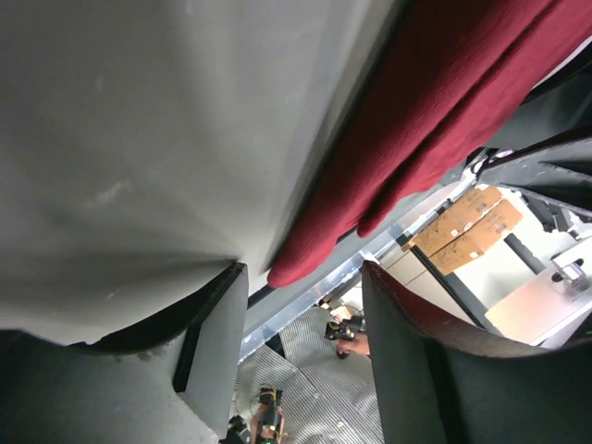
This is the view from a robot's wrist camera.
To line up with the maroon cloth seen at x=463, y=60, the gripper must shift right.
